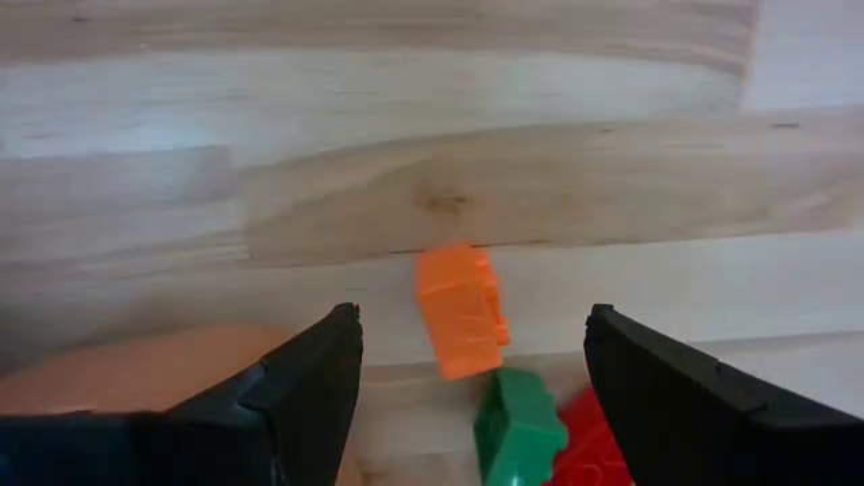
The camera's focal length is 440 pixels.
Looking at the red block at (590, 442) and the orange block at (462, 311), the one lying farther from the gripper's fingertips is the red block.
As viewed by the camera, the green block at (520, 428) sits, relative to the gripper fingers, on the right.
the on-screen vertical direction for getting the green block at (520, 428) to the orange block at (462, 311) is up
